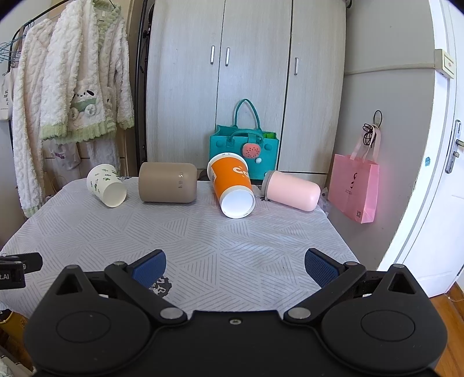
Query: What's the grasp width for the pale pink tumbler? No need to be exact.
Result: 6 centimeters
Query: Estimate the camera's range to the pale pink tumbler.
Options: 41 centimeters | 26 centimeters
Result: 41 centimeters
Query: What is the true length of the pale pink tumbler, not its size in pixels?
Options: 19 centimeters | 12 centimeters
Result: 12 centimeters
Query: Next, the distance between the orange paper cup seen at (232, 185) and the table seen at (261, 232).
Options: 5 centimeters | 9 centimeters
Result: 9 centimeters
